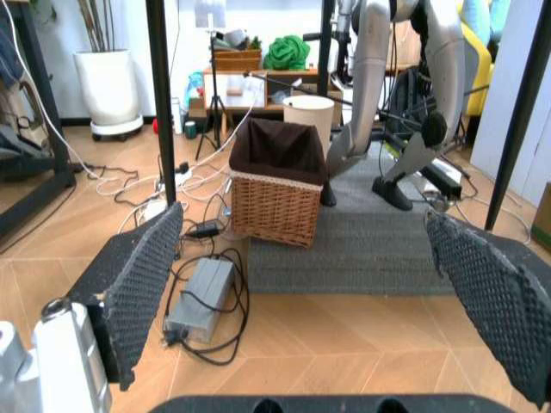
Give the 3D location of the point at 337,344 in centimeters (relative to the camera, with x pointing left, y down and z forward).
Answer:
(-19.0, 31.4, 82.6)

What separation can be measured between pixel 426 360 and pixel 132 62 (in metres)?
2.422

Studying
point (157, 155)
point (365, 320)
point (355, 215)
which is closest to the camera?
point (365, 320)

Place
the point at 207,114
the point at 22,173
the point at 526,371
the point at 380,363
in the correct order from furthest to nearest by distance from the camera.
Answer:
the point at 207,114, the point at 22,173, the point at 380,363, the point at 526,371

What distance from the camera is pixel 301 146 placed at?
4.145 feet

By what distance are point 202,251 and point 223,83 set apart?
130.8cm

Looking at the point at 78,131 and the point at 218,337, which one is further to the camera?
the point at 78,131

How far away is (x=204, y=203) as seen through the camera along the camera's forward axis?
1.457 metres

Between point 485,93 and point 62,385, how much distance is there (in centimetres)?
239.2

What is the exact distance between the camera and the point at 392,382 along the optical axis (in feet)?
2.425

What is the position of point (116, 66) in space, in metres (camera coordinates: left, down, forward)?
(1.165, -0.761, 2.038)

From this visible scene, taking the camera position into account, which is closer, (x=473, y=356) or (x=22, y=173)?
(x=473, y=356)

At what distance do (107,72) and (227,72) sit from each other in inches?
34.28

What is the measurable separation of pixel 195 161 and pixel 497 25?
2.355m

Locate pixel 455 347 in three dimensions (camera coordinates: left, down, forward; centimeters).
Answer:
(-53.7, 32.0, 81.6)

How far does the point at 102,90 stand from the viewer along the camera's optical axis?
2.031 m

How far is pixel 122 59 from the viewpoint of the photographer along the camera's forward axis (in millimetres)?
2066

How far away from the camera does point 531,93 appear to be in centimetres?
89.9

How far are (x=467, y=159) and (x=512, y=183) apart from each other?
15.65 inches

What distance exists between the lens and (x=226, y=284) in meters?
0.963

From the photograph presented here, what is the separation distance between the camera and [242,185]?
91.0 cm

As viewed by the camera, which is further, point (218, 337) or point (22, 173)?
point (22, 173)

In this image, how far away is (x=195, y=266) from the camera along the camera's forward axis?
109.3 cm
